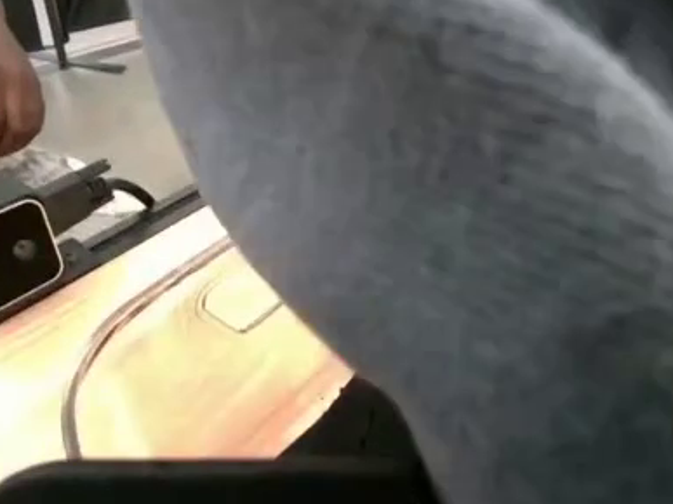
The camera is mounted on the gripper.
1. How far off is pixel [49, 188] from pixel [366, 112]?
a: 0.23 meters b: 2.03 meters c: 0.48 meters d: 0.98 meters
a: 0.23 meters
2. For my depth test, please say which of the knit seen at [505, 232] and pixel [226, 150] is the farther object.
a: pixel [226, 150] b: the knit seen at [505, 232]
a: pixel [226, 150]
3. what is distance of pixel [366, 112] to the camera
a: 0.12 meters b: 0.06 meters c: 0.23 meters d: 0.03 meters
b: 0.06 meters
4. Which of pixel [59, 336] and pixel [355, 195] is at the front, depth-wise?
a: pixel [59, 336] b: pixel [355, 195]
b: pixel [355, 195]
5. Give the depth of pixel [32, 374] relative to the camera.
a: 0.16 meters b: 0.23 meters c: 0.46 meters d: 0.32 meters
b: 0.23 meters
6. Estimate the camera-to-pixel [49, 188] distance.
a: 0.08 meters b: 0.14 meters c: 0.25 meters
c: 0.25 meters
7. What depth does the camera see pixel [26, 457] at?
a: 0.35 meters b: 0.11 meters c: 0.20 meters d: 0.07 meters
c: 0.20 meters
